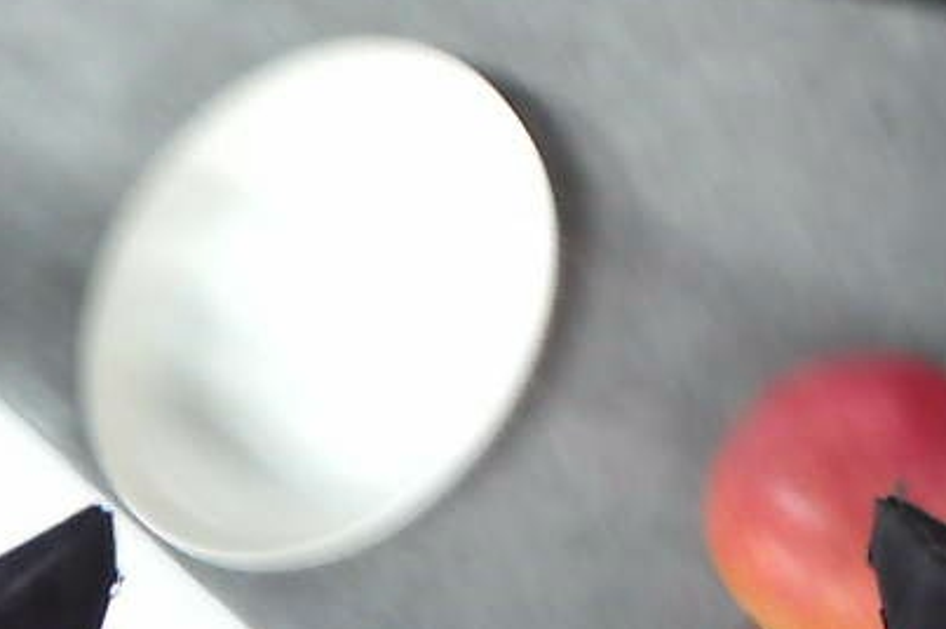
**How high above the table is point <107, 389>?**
Its height is 0.8 in.

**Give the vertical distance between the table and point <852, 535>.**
Its height is 2.7 in.

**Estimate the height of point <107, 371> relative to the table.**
Its height is 0.8 in.

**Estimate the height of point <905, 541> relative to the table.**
Its height is 7.9 in.

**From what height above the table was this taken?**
It's 12.4 in up.

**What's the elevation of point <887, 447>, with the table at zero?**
Its height is 2.5 in.

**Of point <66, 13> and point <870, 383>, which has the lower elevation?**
It's point <66, 13>.

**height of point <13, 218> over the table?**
It's 0.0 in up.

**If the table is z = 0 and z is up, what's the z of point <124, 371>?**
It's 0.7 in up.

